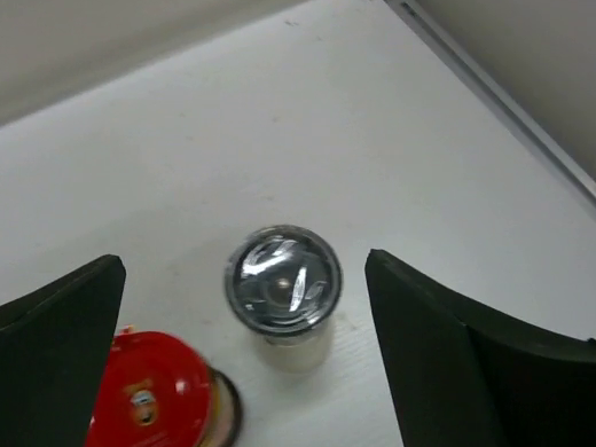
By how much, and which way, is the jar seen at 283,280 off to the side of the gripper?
right by 1.8 cm
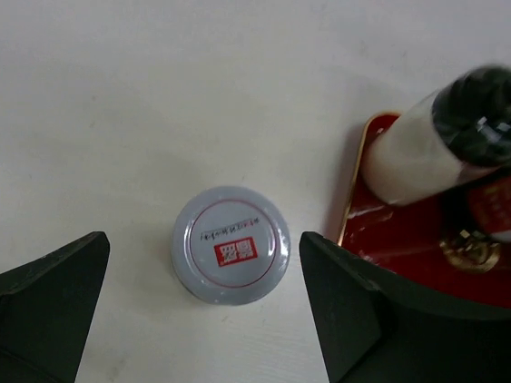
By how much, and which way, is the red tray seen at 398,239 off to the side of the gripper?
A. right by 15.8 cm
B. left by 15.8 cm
A
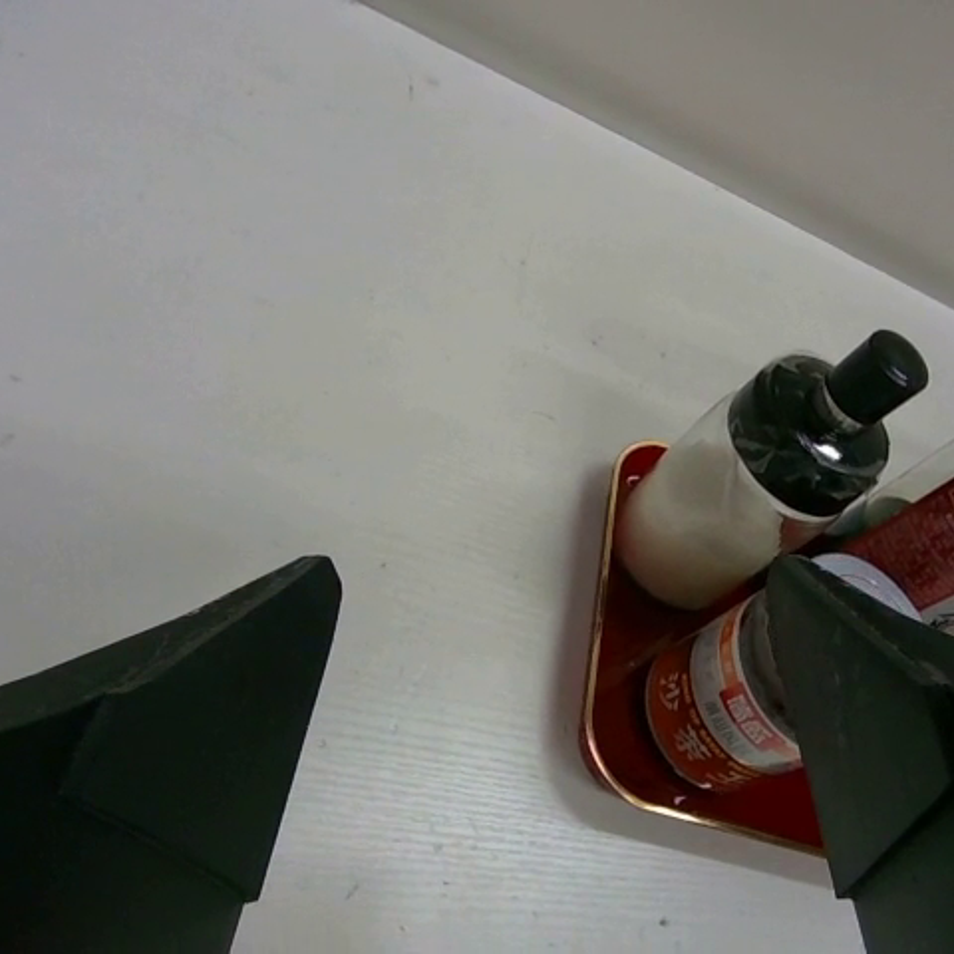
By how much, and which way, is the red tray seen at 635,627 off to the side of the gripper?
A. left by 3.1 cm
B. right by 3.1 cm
B
